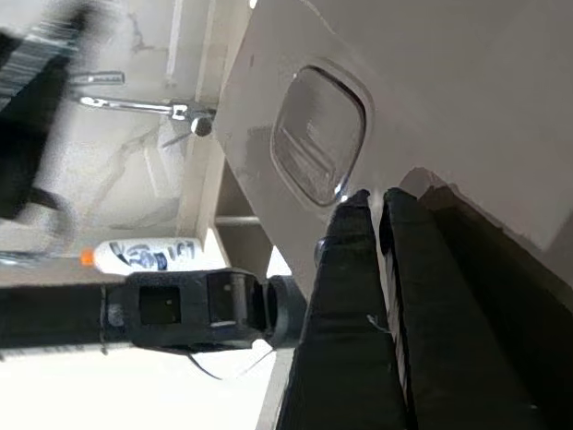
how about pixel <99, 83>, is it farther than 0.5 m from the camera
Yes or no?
yes
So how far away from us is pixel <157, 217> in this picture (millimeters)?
1397 mm
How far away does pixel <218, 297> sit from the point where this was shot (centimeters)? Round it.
63 cm
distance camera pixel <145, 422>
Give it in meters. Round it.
1.06 m
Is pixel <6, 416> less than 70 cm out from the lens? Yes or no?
no
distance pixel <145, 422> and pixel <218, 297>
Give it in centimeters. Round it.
55 cm
